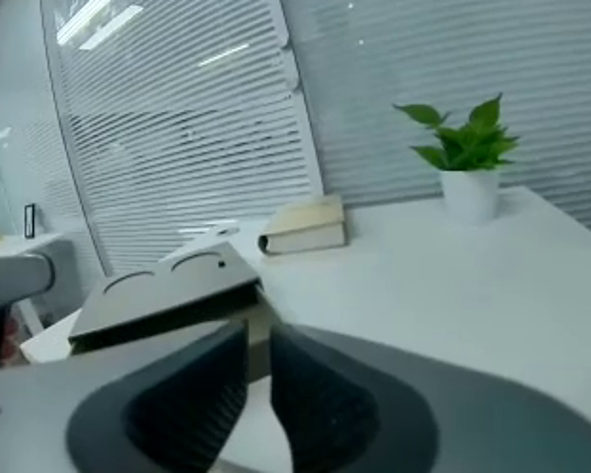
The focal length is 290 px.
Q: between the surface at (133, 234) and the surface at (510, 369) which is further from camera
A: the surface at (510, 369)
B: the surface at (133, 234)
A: B
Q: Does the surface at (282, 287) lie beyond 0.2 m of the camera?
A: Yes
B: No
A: A
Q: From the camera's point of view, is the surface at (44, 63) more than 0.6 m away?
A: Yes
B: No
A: A
